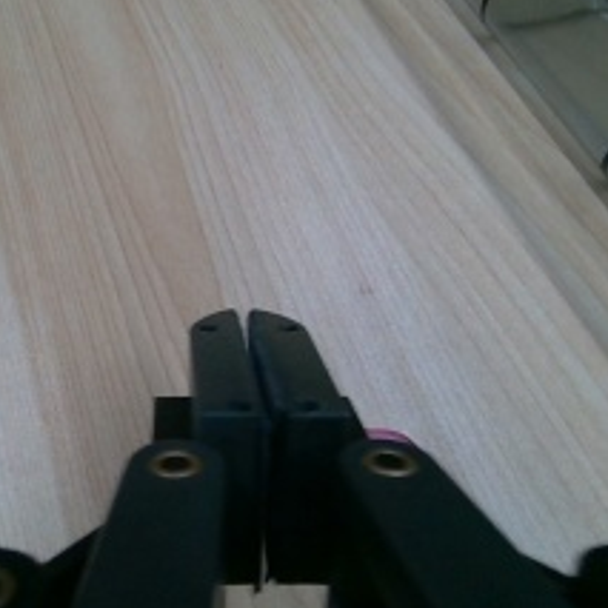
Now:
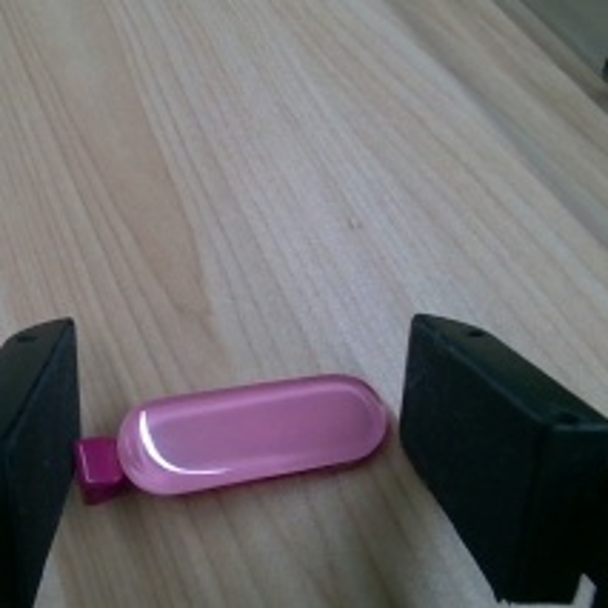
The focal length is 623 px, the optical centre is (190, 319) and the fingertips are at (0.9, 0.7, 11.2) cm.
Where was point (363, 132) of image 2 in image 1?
[380, 202]
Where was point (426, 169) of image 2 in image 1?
[434, 243]
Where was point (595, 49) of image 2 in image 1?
[595, 143]
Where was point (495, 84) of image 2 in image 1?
[503, 165]
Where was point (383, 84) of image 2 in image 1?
[402, 157]
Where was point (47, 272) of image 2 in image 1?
[87, 312]
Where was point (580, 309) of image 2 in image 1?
[560, 385]
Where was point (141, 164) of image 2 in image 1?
[177, 217]
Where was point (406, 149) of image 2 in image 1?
[418, 222]
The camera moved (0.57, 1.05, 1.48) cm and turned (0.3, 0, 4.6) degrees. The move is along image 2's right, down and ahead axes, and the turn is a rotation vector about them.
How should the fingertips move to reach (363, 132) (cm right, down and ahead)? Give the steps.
Same point in image 1: (380, 202)
Lens distortion: small
Corrected for the turn = (380, 202) rotated by (-0.3, 0, -4.6) degrees = (370, 191)
Parallax in y = 191 - 132 = 59 px
Pixels from centre = 191 - 319 = -128 px
Depth = (focal length * move down - pixels from centre * move ahead) / parallax = (623 * 1.05 - (-128) * 1.48) / 59 = (654.15 - (-189.44)) / 59 = 843.59 / 59 = 14.3 cm
Right of the camera = (x - centre x) * depth / focal length = (363 - 190) * 14.3 / 623 = 4.0 cm
Down from the camera = (y - centre y) * depth / focal length = (132 - 319) * 14.3 / 623 = -4.3 cm
Offset = (right, down, depth) - fingertips = (4.0, -4.3, 14.3) - (0.9, 0.7, 11.2) = (3.1, -5.0, 3.1) cm
Between the fingers? no
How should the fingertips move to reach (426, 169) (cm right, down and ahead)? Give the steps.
Same point in image 1: (434, 243)
Lens distortion: small
Corrected for the turn = (434, 243) rotated by (-0.3, 0, -4.6) degrees = (427, 227)
Parallax in y = 227 - 169 = 58 px
Pixels from centre = 227 - 319 = -92 px
Depth = (focal length * move down - pixels from centre * move ahead) / parallax = (623 * 1.05 - (-92) * 1.48) / 58 = (654.15 - (-136.16)) / 58 = 790.31 / 58 = 13.6 cm
Right of the camera = (x - centre x) * depth / focal length = (426 - 190) * 13.6 / 623 = 5.2 cm
Down from the camera = (y - centre y) * depth / focal length = (169 - 319) * 13.6 / 623 = -3.3 cm
Offset = (right, down, depth) - fingertips = (5.2, -3.3, 13.6) - (0.9, 0.7, 11.2) = (4.3, -4.0, 2.4) cm
Between the fingers? no
